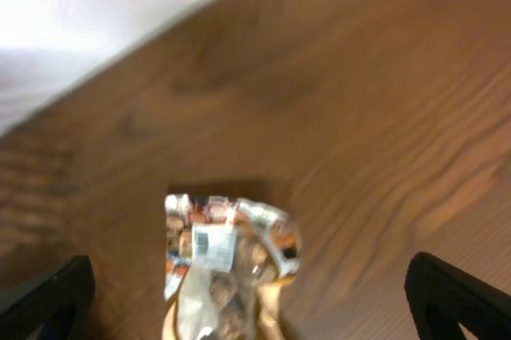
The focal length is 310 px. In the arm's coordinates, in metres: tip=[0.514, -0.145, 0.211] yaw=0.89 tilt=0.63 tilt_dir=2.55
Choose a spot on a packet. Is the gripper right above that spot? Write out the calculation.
Packet: pixel (234, 245)
Spot straight below the gripper: (261, 248)
Offset right in the image ~ -0.026 m
Offset up in the image ~ 0.002 m
Image right, in the arm's axes = (cos(yaw), sin(yaw)) = (cos(0.89), sin(0.89)) = (0.629, 0.777)
Image up, in the arm's axes = (-sin(yaw), cos(yaw)) = (-0.777, 0.629)
Move = offset right * image right + offset up * image up = -0.026 * (0.629, 0.777) + 0.002 * (-0.777, 0.629) = (-0.018, -0.019) m
Goal = tip + move = (0.514, -0.145) + (-0.018, -0.019) = (0.496, -0.164) m
Distance to move = sqrt((-0.018)**2 + (-0.019)**2) = 0.026 m
Lined up (within 0.02 m)? 0.026 >= 0.02, so no
